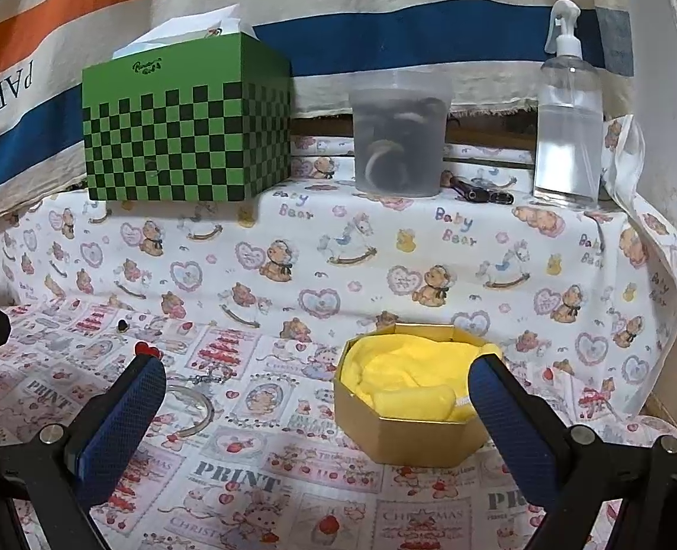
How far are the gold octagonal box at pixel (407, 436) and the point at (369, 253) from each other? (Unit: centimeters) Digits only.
15.1
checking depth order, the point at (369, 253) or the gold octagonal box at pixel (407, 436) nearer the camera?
gold octagonal box at pixel (407, 436)
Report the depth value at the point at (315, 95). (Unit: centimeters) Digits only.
35.1
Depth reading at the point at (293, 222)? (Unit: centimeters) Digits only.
29.6
